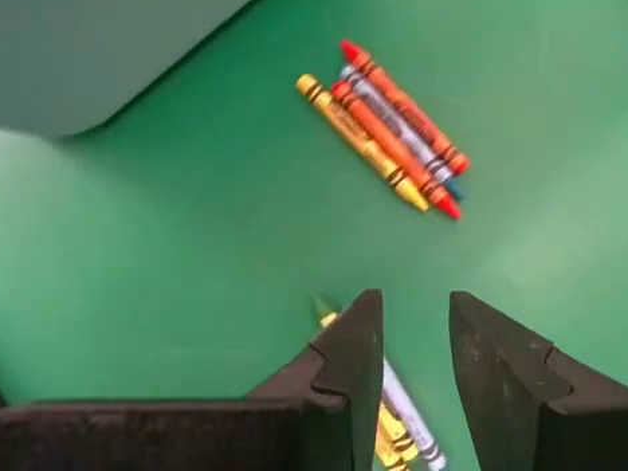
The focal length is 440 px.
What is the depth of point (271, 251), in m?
0.22
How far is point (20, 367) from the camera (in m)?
0.22
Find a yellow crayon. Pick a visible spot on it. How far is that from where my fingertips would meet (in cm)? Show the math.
Where the fingertips would meet: pixel (418, 309), depth ≈ 11.0 cm
Yellow crayon: pixel (316, 94), depth ≈ 22.1 cm
Ahead = object depth - fingertip depth = 22.1 - 11.0 = 11.1 cm
Right of the fingertips ≈ -4.2 cm
Down from the fingertips ≈ -9.0 cm
Distance = √(ahead² + right² + down²) = √(11.1² + (-4.2)² + (-9.0)²) = 14.9 cm
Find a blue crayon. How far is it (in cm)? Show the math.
Location: (435, 164)
Edges: (344, 68), (462, 193)
Span in the image = √((462 - 344)² + (193 - 68)²) = 172 px
Actual span ≈ 8.8 cm
Depth = focal length × actual span / span in the image = 440 × 8.8 / 172 = 22.5 cm
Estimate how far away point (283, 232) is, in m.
0.22
